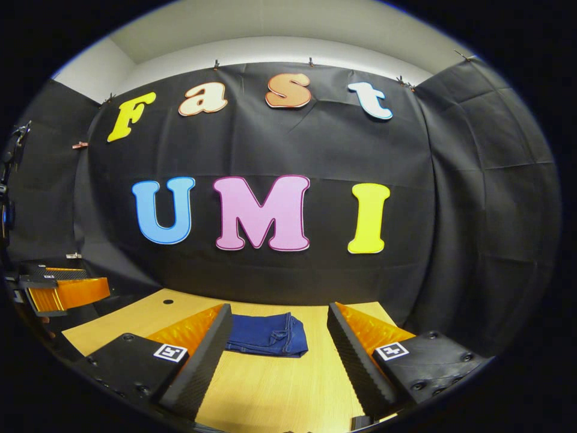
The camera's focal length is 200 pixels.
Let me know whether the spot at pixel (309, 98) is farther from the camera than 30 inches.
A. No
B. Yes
A. No
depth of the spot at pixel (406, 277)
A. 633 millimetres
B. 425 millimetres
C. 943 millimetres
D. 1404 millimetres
A. 633 millimetres
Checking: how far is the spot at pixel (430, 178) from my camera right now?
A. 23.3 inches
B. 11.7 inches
A. 23.3 inches
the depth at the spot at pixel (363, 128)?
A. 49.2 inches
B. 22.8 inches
B. 22.8 inches
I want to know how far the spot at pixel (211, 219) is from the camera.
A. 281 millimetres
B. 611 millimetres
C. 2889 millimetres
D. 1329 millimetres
B. 611 millimetres
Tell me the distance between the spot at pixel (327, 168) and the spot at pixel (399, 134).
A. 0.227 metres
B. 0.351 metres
B. 0.351 metres
